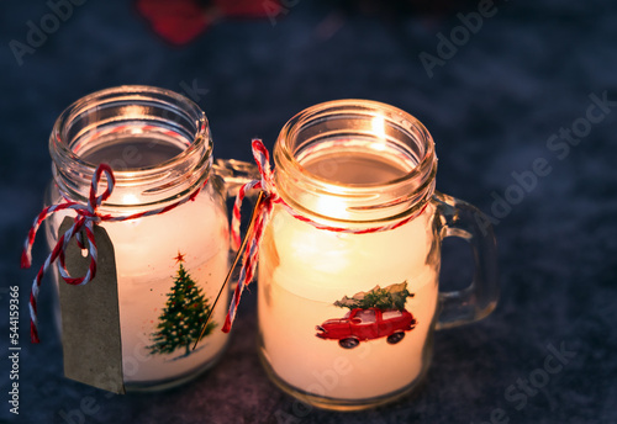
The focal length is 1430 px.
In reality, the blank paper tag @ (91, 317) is 1.9 cm wide.
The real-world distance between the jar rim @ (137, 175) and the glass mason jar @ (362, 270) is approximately 7.7 cm.
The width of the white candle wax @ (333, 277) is 5.8 cm.
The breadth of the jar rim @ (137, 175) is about 5.3 cm.
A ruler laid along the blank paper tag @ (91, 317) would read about 5.6 cm.
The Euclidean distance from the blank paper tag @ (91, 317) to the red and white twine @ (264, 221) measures 6.5 cm.
